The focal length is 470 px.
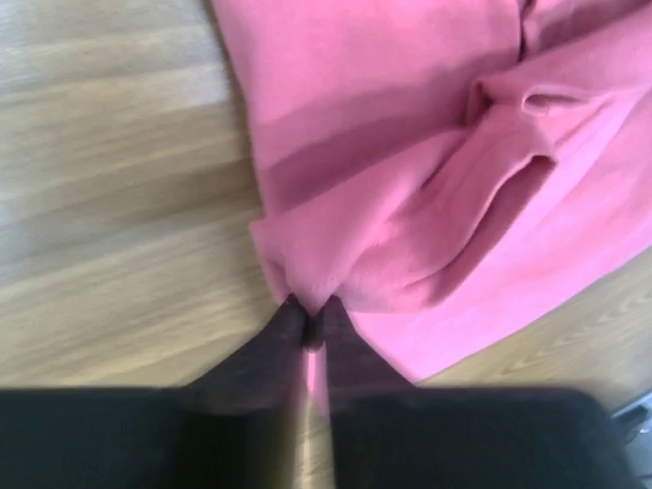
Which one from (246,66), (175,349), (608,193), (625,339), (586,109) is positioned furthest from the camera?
(625,339)

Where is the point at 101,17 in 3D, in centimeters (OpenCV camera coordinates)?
(-5.9, -6.0, 12.4)

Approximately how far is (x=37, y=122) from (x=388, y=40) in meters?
0.111

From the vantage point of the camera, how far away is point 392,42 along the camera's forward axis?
0.160 metres

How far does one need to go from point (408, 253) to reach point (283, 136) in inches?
2.27

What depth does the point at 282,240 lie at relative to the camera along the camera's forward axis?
144 millimetres

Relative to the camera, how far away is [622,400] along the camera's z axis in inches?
2.46

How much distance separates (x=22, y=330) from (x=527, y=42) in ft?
0.704

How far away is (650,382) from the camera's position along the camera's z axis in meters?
0.511

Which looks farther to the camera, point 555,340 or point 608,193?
point 555,340

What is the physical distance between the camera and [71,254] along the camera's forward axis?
153 mm

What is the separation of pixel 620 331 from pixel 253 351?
0.407m

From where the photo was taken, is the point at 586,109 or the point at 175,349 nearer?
the point at 175,349

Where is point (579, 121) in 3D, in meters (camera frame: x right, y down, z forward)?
(0.094, -0.046, 0.172)

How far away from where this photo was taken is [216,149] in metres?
0.156

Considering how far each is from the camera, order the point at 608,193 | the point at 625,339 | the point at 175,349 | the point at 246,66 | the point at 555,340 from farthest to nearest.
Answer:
the point at 625,339 → the point at 555,340 → the point at 608,193 → the point at 246,66 → the point at 175,349

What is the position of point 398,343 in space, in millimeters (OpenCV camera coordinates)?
(31, 42, 198)

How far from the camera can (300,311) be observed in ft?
0.415

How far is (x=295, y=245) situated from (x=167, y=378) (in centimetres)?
5.2

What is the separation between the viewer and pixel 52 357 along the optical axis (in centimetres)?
16.9

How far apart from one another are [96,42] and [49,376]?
9.0cm

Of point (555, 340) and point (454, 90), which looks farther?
point (555, 340)

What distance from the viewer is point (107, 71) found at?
0.429 ft
